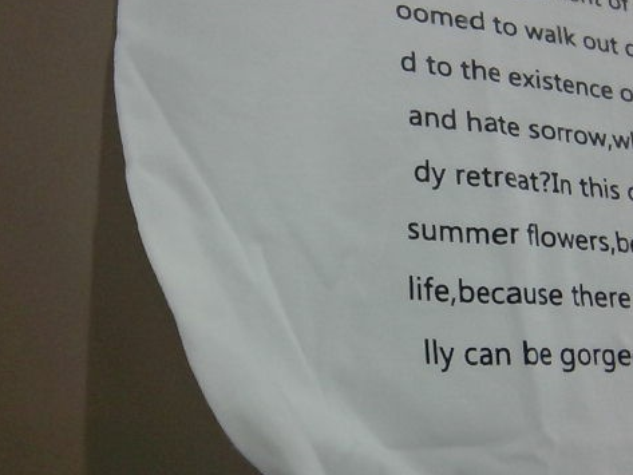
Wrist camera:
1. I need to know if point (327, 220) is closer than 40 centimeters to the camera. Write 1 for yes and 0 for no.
1
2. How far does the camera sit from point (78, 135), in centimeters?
20.3 centimeters
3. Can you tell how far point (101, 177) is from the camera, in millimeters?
202 millimeters
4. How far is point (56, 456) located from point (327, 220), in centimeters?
11.5 centimeters
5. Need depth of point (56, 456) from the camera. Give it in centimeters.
18.1 centimeters
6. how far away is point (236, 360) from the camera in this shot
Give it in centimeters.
18.2 centimeters
